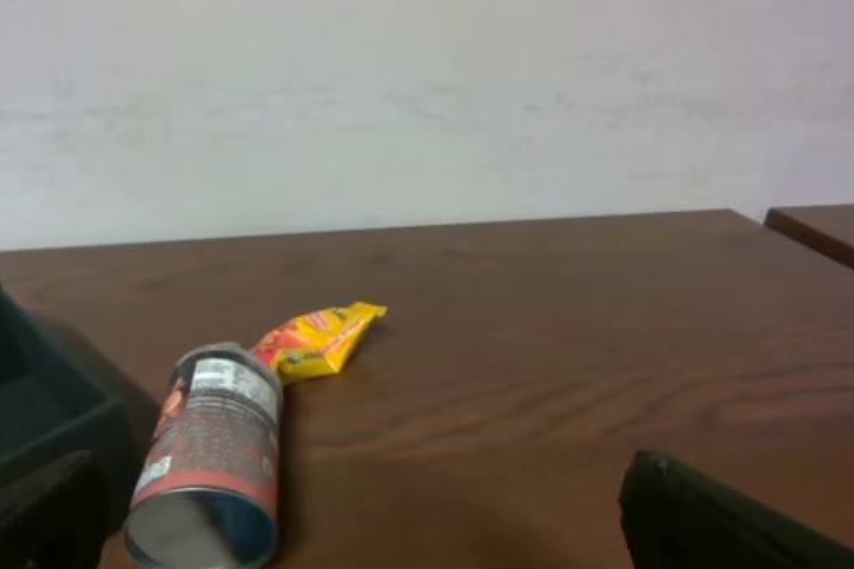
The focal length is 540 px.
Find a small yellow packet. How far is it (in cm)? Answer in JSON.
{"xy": [305, 349], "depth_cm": 37.3}
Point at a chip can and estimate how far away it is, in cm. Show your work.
Pixel: (202, 526)
Edges: (147, 461), (277, 465)
Size in pixels = √((277 − 147)² + (465 − 461)²) = 130 px
Physical size ≈ 5.9 cm
Distance = focal length × physical size ÷ size in pixels = 540 × 5.9 ÷ 130 = 24.5 cm
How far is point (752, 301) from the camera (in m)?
0.467
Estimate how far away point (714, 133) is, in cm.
59.0
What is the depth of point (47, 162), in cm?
54.1
